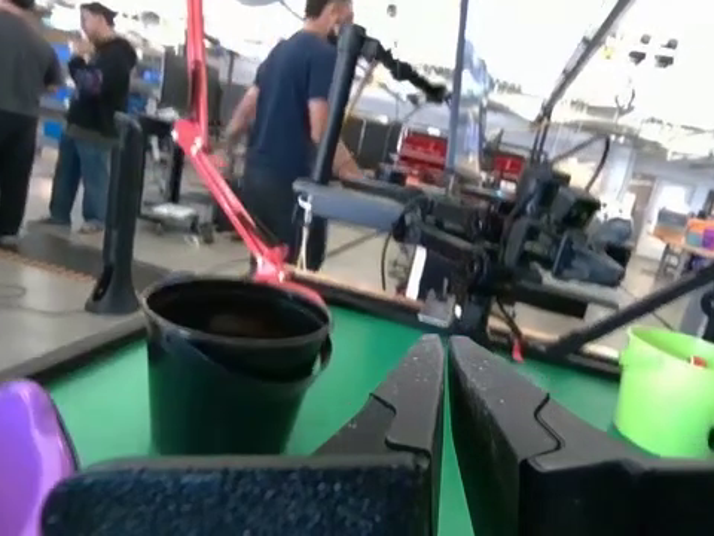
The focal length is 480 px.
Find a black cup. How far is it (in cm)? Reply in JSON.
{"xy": [234, 365], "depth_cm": 32.0}
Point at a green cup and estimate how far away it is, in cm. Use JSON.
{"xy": [682, 390], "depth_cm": 51.5}
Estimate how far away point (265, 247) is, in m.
0.671
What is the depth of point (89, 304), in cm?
255.8
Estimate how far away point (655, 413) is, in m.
0.539
